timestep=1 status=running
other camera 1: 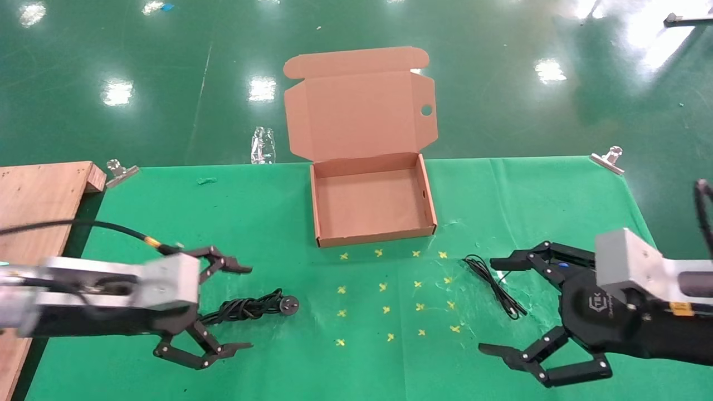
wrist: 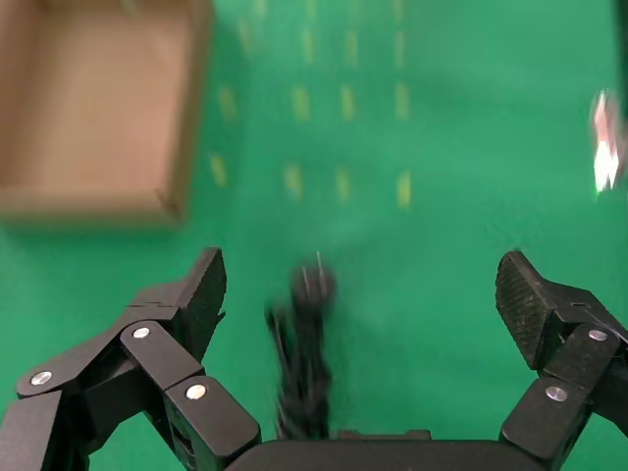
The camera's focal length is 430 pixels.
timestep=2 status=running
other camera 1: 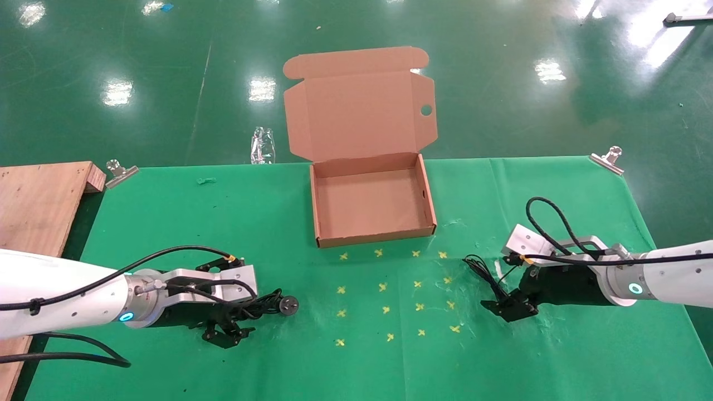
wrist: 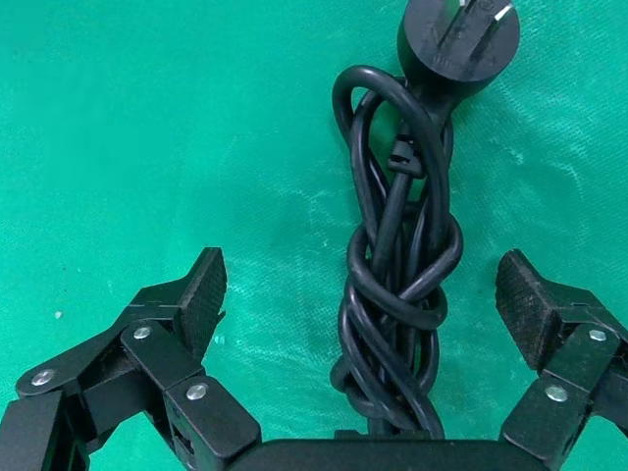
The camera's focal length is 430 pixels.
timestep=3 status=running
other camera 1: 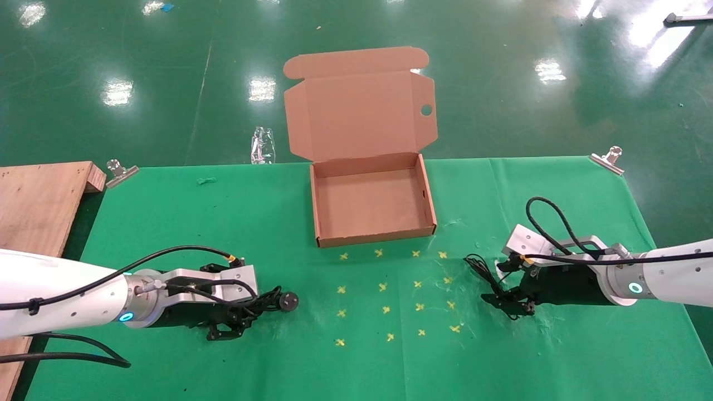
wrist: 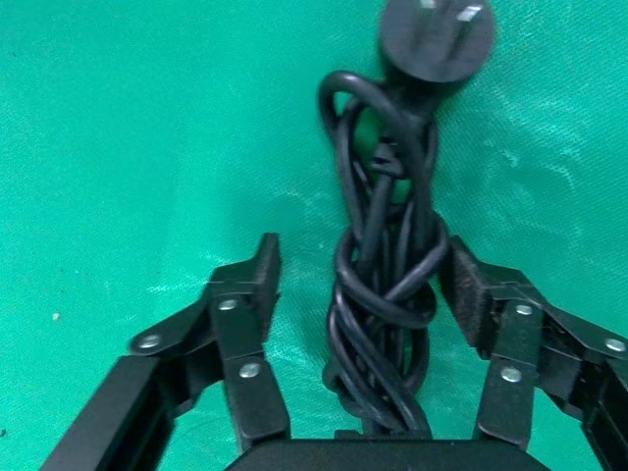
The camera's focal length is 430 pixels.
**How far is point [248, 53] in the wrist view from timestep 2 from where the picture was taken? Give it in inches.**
It's roughly 6.3 inches from the lens.

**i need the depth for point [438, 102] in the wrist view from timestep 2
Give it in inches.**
Its depth is about 5.2 inches.

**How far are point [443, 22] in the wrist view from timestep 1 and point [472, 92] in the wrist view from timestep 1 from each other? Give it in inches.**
Close to 3.1 inches.

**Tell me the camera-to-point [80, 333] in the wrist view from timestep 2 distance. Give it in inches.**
Estimated at 7.5 inches.

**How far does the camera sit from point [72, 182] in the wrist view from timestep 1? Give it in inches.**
That's 14.8 inches.

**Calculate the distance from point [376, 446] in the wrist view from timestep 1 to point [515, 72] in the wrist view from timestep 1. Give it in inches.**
approx 15.3 inches

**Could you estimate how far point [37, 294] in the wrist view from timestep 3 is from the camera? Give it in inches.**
Roughly 7.6 inches from the viewpoint.

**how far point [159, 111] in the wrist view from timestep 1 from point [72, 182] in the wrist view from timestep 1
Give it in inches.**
The distance is about 3.8 inches.

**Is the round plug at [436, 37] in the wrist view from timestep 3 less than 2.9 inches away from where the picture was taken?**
No

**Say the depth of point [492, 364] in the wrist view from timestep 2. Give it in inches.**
Close to 6.6 inches.

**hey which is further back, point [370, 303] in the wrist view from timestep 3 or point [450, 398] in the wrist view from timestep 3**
Point [450, 398] in the wrist view from timestep 3 is farther.

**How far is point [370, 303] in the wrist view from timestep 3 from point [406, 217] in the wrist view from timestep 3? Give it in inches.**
Around 1.3 inches.

